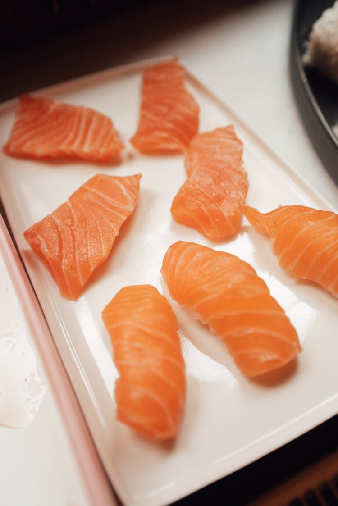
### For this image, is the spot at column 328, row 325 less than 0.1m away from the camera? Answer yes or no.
No.

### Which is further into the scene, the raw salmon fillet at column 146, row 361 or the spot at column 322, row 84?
spot at column 322, row 84

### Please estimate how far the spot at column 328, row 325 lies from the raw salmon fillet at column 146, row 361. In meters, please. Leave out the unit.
0.081

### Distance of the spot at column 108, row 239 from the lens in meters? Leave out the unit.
0.284

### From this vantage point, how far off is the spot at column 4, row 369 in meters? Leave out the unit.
0.252

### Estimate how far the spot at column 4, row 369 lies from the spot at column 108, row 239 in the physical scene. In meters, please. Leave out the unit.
0.075

